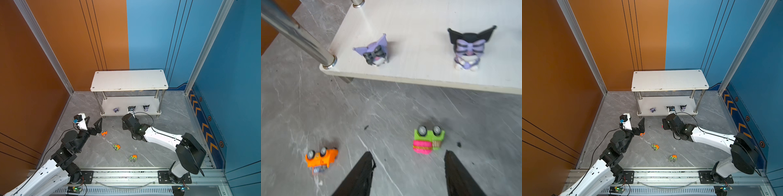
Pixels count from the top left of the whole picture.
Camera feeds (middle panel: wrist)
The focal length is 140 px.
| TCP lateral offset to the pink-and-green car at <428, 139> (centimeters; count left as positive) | -3 |
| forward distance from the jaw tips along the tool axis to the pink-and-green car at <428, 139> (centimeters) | 9 |
